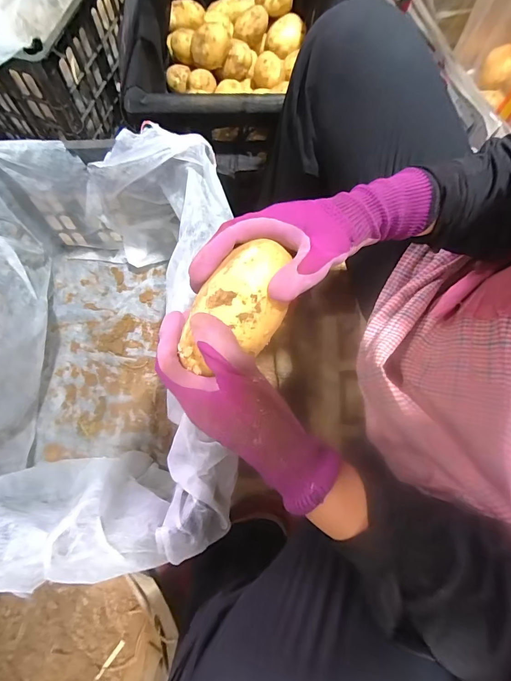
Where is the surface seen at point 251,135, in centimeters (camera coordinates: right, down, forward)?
(-1.3, -33.0, 54.7)

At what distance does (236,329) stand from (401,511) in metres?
0.167

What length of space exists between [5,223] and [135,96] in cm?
27.7

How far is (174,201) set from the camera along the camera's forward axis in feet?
1.662

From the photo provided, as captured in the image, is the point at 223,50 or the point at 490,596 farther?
the point at 223,50

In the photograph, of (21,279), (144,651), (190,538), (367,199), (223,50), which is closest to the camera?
(367,199)

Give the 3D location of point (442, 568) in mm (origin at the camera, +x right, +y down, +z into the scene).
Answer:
(112, 139, 249)

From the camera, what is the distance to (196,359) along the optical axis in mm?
271

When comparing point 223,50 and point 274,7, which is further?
point 274,7

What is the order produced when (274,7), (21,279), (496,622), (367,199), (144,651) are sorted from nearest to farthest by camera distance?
(496,622) < (367,199) < (21,279) < (144,651) < (274,7)

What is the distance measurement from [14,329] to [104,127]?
49.3 centimetres

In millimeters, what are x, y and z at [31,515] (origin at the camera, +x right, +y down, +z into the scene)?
(-249, 187, 378)

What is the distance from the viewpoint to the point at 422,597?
24.6cm

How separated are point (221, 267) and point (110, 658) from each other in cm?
61.3

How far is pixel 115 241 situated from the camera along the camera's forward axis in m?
0.661

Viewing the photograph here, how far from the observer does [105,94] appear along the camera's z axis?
2.177ft

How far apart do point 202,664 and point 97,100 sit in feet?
2.773

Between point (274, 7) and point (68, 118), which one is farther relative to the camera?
point (274, 7)

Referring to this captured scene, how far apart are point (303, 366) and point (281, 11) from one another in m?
0.714

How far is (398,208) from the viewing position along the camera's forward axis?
0.955 ft

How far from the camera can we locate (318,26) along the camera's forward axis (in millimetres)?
352

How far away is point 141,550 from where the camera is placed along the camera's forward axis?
1.124ft

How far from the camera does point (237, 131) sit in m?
0.530
